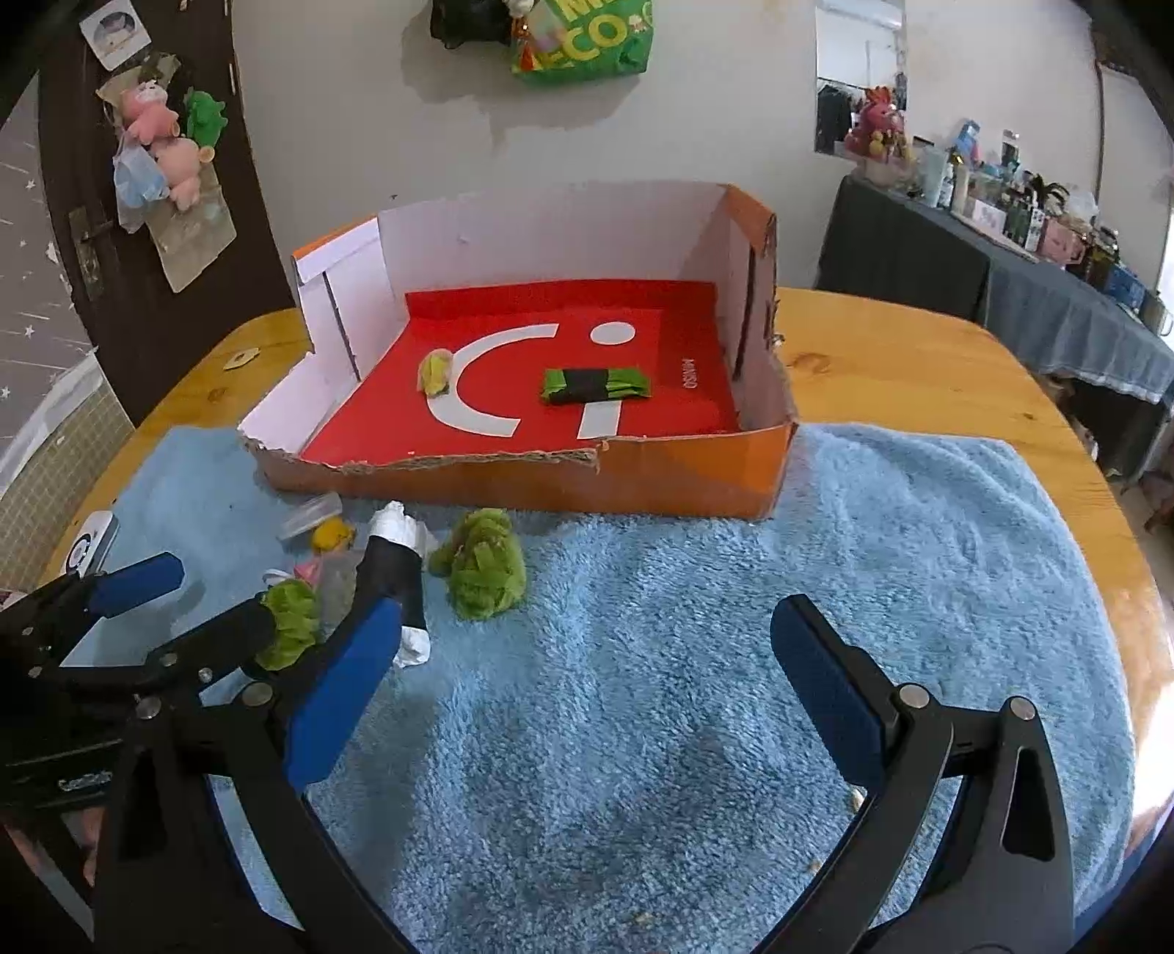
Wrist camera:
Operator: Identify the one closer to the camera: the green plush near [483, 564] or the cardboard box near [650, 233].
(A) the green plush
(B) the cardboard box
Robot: (A) the green plush
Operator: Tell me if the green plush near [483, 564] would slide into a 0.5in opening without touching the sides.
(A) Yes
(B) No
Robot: (B) No
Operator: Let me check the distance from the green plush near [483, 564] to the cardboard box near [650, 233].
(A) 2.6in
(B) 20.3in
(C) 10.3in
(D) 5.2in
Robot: (C) 10.3in
